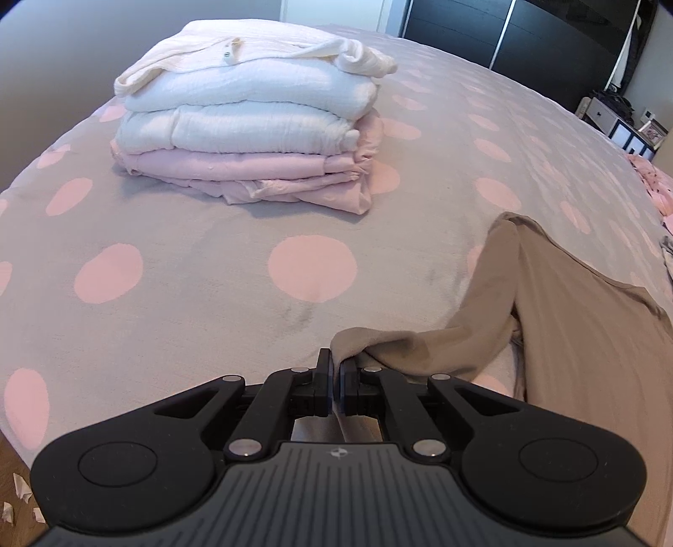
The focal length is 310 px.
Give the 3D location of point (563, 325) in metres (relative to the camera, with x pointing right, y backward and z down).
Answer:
(0.231, -0.260, 0.047)

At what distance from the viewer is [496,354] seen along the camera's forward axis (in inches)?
9.12

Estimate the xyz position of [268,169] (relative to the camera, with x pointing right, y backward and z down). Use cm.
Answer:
(-6.2, -26.2, -9.8)

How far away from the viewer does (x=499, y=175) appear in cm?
41.5

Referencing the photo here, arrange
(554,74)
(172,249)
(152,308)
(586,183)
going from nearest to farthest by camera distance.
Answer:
(152,308), (172,249), (586,183), (554,74)

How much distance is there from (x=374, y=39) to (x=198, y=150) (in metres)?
1.118

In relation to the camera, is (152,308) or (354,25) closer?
(152,308)

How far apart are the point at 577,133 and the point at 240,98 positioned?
1.202 metres

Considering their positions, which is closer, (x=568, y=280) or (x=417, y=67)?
(x=568, y=280)

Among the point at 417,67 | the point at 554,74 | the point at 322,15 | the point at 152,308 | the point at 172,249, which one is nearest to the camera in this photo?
the point at 152,308

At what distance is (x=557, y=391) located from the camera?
217 millimetres

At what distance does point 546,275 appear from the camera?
296mm

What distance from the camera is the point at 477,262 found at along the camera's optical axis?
0.293m

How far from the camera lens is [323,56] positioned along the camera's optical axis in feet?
0.705

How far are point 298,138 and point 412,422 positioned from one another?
0.240 metres

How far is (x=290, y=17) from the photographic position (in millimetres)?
1883

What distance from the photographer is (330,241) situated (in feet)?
0.912

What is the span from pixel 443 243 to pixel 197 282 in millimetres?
230

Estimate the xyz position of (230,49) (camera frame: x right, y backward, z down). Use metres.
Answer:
(-0.094, -0.210, -0.203)

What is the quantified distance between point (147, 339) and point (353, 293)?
0.544 feet

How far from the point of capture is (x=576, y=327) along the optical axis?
0.263m

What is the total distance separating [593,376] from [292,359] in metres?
0.299
